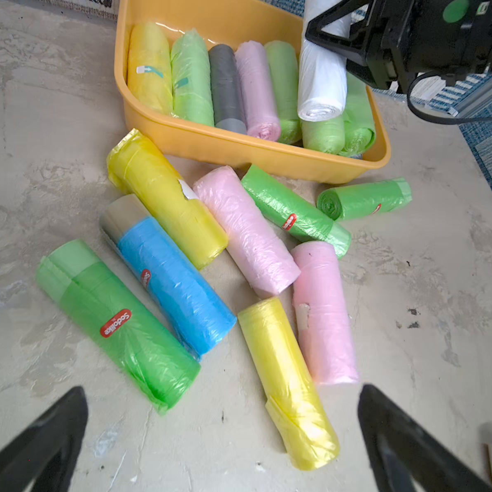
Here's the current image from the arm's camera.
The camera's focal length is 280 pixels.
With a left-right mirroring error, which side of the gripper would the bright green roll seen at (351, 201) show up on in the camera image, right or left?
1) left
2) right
1) left
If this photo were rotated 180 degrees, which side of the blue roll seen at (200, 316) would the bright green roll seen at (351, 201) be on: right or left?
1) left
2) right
1) left
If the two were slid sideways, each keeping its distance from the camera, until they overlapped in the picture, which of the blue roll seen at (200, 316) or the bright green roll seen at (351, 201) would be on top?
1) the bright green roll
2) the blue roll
2) the blue roll
